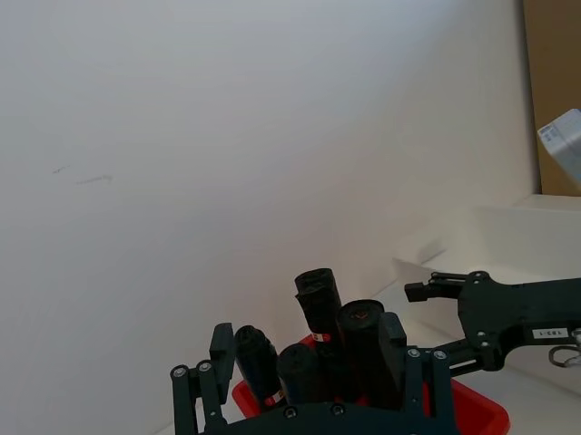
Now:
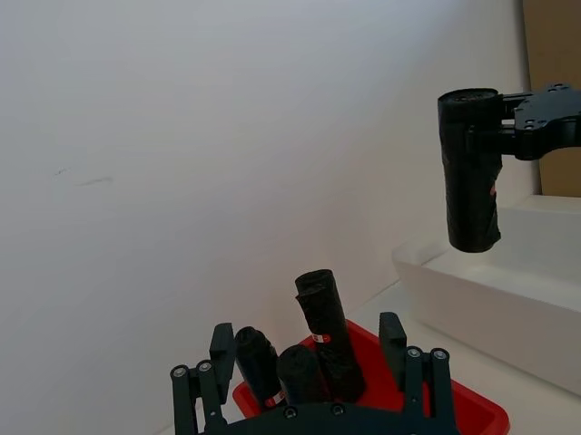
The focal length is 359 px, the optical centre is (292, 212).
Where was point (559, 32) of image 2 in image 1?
[560, 31]
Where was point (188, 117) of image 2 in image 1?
[188, 115]
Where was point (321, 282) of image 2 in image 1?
[321, 281]
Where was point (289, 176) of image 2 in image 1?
[289, 174]
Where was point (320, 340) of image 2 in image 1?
[320, 339]
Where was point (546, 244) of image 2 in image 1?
[547, 243]
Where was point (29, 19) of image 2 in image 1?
[28, 15]
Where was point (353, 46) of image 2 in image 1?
[354, 44]
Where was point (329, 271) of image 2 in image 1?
[329, 270]
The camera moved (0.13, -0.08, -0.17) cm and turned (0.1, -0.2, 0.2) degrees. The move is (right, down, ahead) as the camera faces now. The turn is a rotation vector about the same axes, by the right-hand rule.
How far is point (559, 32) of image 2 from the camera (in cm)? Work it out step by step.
In image 1: (560, 31)
Lens distortion: small
Without the rotation = (560, 31) rotated by (-0.1, 0.2, -0.2) degrees = (561, 30)
Shift in x = 561 − 559 = 2 px, too small to triangulate
Estimated depth ≈ 67.9 cm
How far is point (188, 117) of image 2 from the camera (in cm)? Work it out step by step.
In image 1: (188, 115)
Lens distortion: small
Without the rotation = (188, 115) rotated by (-0.1, 0.2, -0.2) degrees = (189, 116)
Shift in x = 189 − 188 = 1 px, too small to triangulate
Estimated depth ≈ 46.7 cm
